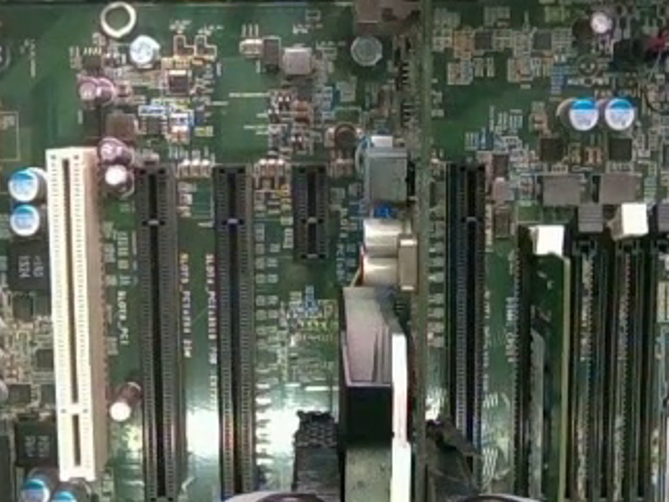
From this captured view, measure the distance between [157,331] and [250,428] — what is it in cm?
3.7

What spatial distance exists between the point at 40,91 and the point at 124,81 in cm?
2.3

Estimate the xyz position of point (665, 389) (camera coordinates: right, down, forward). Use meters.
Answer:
(0.091, 0.038, 0.226)

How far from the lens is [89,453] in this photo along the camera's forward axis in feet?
0.704

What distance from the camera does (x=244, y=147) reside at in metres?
0.215

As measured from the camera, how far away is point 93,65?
0.211 m

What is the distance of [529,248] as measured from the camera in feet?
0.719

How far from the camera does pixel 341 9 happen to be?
0.210 meters

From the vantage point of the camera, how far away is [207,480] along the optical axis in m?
0.228

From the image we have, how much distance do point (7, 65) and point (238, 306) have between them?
0.088 meters

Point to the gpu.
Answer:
[374, 383]

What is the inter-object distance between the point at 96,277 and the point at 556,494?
0.453ft

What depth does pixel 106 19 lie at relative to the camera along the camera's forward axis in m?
0.210

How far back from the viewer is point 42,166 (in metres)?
0.215

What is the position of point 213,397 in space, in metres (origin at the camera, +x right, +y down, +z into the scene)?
(-0.033, 0.040, 0.225)
